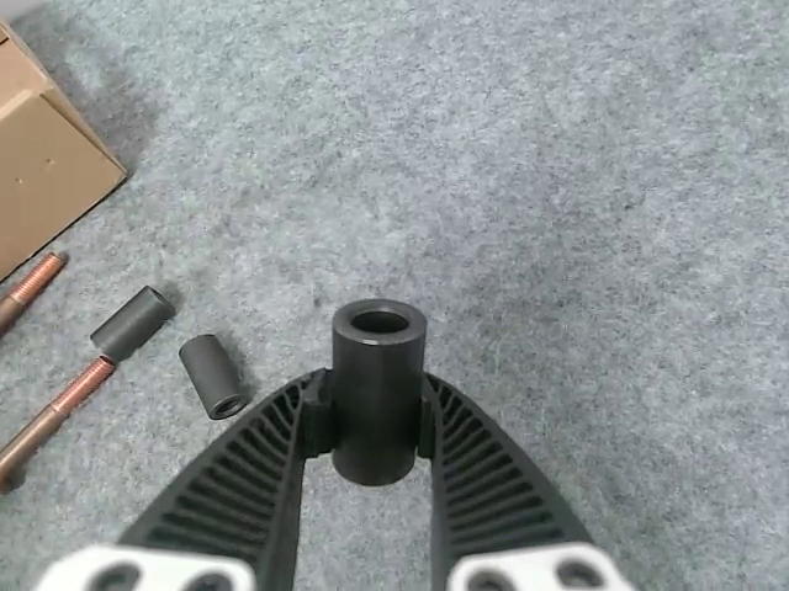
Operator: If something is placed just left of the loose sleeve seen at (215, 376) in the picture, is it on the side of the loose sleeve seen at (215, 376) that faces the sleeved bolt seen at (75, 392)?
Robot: yes
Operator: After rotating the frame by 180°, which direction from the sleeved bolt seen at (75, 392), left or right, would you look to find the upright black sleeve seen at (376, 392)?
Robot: left
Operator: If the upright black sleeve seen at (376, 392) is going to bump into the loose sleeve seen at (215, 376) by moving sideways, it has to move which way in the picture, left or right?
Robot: left
